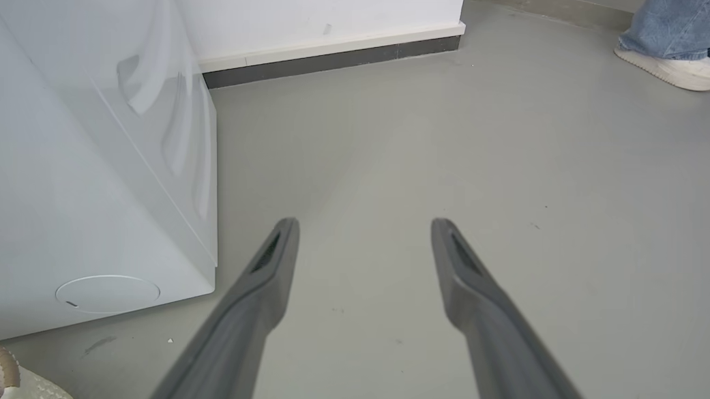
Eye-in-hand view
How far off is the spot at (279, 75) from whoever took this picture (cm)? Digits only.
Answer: 92.1
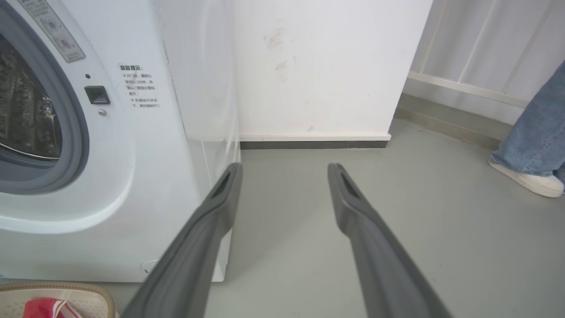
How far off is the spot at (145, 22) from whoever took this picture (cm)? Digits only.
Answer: 20.3
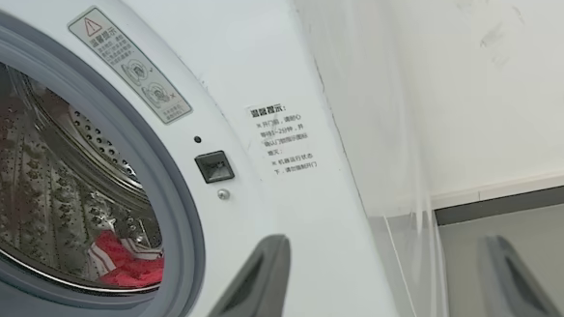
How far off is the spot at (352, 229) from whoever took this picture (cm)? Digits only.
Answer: 33.7
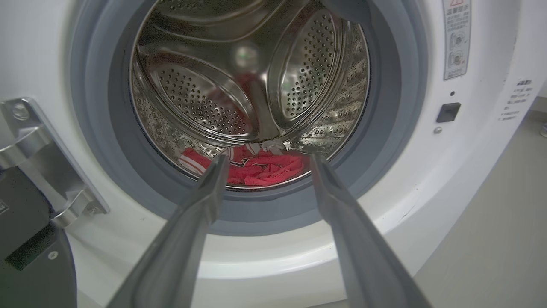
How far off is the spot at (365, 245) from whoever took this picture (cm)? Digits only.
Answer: 6.1
